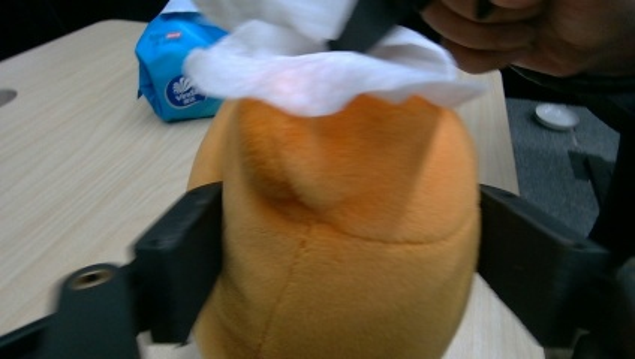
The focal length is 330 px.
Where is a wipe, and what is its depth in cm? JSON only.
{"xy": [178, 32], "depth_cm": 27.2}
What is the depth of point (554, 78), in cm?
19.1
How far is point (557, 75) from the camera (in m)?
0.184
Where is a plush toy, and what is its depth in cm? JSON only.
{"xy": [351, 219], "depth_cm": 6.9}
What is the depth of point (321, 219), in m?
0.069
